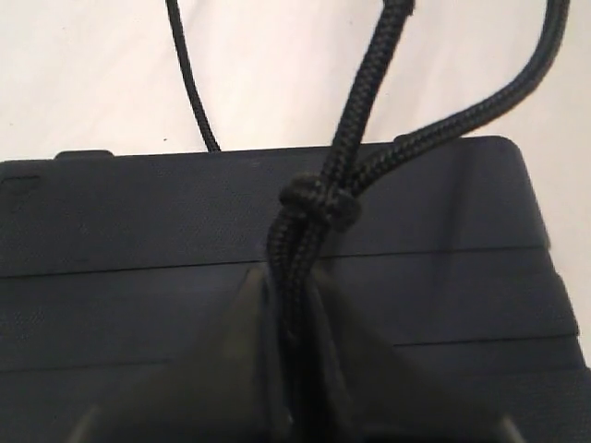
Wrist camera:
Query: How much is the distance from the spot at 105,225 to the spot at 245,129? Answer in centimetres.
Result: 13.0 cm
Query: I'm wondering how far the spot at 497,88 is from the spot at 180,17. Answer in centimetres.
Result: 22.8 cm
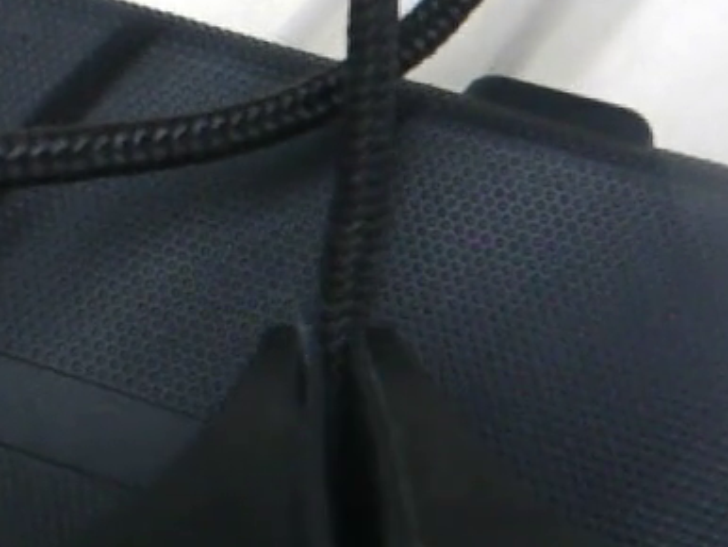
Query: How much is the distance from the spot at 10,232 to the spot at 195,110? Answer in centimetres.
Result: 3.1 cm
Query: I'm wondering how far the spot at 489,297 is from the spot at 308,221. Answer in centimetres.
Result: 2.7 cm
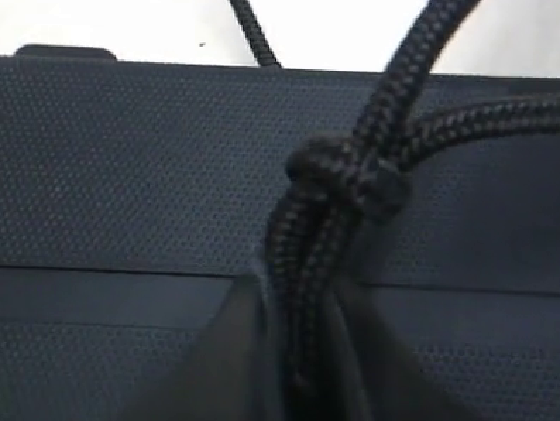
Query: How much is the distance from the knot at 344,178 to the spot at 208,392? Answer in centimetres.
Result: 4.3 cm
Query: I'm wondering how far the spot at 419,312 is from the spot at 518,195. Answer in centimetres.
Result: 3.2 cm
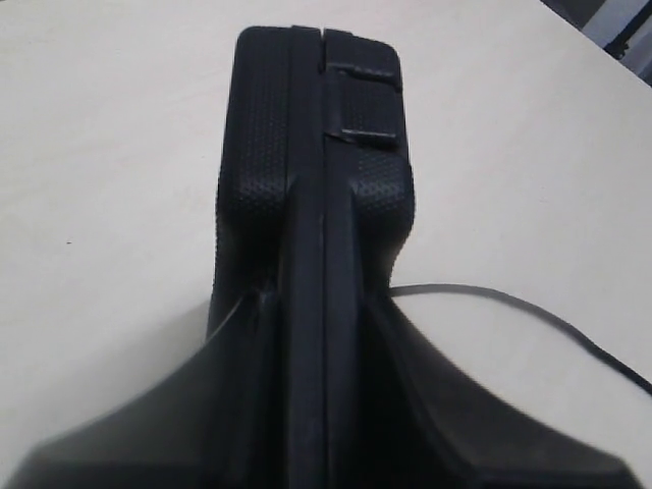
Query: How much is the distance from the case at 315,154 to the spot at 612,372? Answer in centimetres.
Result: 39.0 cm
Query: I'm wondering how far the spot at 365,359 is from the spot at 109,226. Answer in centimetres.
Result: 28.1 cm
